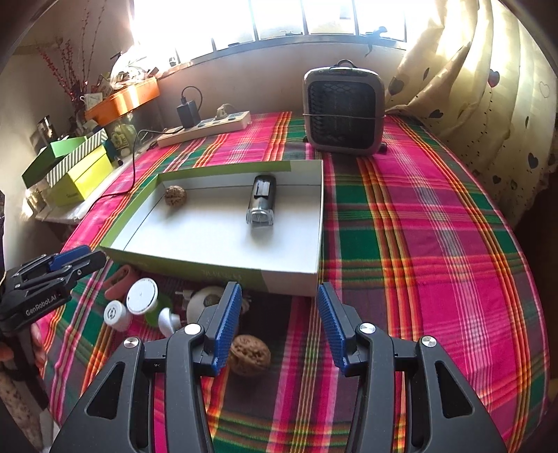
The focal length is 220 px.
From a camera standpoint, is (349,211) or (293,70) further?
(293,70)

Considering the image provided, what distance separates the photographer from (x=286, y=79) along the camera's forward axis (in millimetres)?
486

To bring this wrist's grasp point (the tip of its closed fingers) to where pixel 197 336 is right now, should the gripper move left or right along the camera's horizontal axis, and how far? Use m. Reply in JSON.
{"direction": "left", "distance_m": 0.032}

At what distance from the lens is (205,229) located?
0.229 m

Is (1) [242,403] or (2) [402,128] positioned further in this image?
(2) [402,128]

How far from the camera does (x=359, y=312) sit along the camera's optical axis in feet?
0.479

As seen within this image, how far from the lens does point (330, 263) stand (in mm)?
179

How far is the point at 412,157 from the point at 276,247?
27.6 centimetres

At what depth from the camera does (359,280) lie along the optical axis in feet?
0.538

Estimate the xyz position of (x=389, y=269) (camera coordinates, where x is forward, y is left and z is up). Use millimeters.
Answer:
(164, -96, -31)

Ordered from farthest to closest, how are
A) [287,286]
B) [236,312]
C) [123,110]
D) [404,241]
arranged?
[123,110], [404,241], [287,286], [236,312]

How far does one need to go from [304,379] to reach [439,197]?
0.836 ft

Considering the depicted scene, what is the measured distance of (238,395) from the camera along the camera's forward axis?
115 millimetres

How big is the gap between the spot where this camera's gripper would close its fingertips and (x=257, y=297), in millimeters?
44

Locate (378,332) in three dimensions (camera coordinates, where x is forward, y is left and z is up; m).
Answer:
(0.072, -0.040, -0.039)

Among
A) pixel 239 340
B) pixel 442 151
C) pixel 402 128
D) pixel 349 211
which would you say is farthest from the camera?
pixel 402 128

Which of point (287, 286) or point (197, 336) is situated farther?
point (287, 286)

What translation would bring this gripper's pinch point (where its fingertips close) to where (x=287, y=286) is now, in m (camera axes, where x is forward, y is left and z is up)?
(0.023, -0.006, -0.002)

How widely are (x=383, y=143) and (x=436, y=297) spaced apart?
0.258m

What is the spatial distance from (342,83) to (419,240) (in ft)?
0.699

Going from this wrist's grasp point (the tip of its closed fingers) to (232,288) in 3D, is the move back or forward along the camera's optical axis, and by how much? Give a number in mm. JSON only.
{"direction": "back", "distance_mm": 21}

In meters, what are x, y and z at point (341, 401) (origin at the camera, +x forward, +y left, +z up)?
(0.104, -0.042, -0.109)

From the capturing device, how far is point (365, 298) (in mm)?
152

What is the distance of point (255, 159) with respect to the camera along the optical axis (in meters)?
0.324

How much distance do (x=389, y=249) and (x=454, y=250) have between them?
7.7cm

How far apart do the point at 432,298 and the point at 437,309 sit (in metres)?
0.011

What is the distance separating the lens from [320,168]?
0.768 feet
